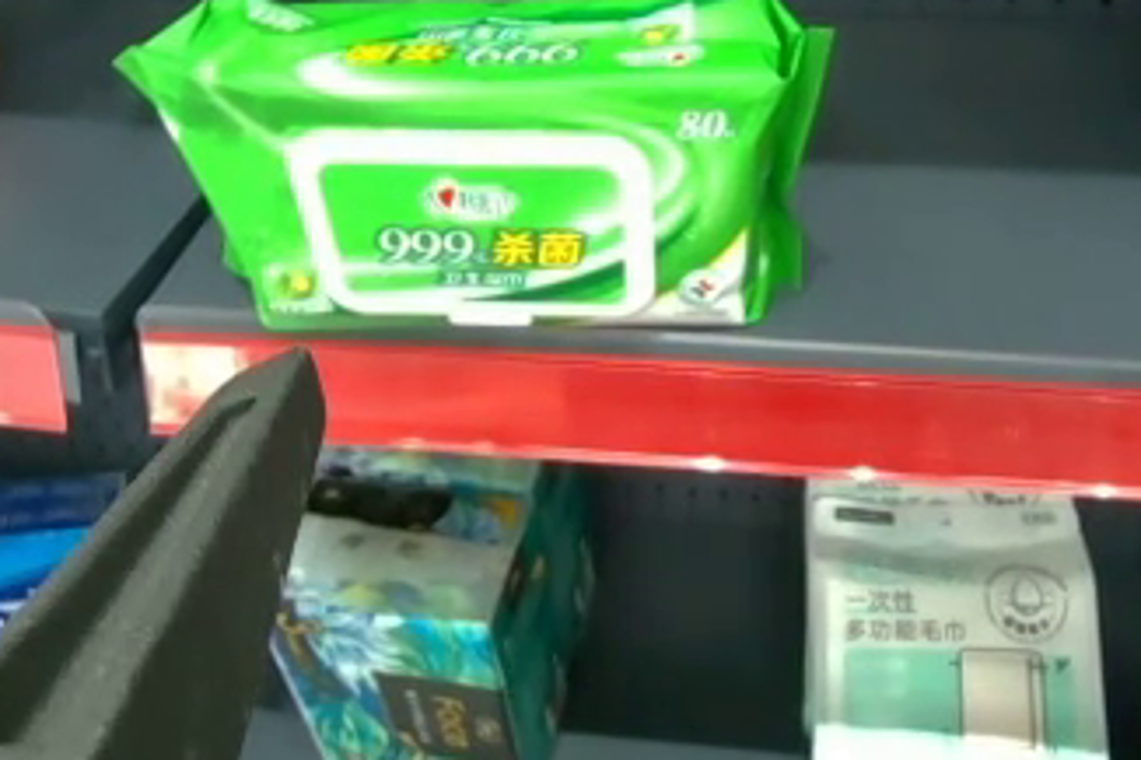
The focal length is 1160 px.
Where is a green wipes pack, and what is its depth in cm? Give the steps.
Position in the image: (477, 162)
Opposite edges: (191, 161), (800, 157)
Span in pixels = √((800 − 191)² + (161 − 157)²) = 609 px
Physical span ≈ 19.3 cm
Distance from the camera = focal length × physical span / span in pixels = 1160 × 19.3 / 609 = 36.8 cm
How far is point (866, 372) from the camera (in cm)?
39.7
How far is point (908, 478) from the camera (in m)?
0.405
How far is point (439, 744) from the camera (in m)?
0.640
